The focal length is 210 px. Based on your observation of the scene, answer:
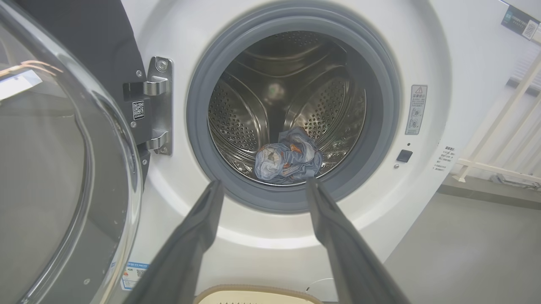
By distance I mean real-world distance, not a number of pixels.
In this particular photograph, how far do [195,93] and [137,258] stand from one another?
13.75 inches

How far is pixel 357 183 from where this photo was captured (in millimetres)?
365

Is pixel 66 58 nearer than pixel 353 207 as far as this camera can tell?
Yes

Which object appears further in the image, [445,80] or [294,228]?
[294,228]

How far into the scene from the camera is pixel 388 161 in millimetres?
350

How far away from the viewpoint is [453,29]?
0.799ft

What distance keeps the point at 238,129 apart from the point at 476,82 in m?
0.499

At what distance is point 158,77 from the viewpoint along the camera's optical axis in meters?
0.252

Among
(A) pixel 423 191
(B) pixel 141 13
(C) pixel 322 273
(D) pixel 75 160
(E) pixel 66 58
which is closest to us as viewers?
(E) pixel 66 58

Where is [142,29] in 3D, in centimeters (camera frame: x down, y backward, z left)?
(-13.2, -22.0, 14.3)

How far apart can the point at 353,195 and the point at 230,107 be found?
0.393m

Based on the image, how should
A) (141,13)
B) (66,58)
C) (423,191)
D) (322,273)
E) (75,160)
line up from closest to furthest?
(66,58)
(75,160)
(141,13)
(423,191)
(322,273)

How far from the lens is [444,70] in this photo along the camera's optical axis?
273 millimetres

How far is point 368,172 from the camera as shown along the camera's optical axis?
0.354 metres

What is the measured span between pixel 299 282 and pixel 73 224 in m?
0.439

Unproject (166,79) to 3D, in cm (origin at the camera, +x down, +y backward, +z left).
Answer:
(-8.7, -25.6, 13.2)

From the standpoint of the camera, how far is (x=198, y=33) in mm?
241

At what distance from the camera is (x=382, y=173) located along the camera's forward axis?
14.17 inches

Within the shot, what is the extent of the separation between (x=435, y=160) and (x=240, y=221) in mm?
354

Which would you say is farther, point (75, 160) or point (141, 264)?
point (141, 264)

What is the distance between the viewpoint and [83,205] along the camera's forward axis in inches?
7.03

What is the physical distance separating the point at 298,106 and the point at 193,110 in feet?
1.279

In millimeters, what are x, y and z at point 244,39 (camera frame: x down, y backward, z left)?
(-132, -246, 32)
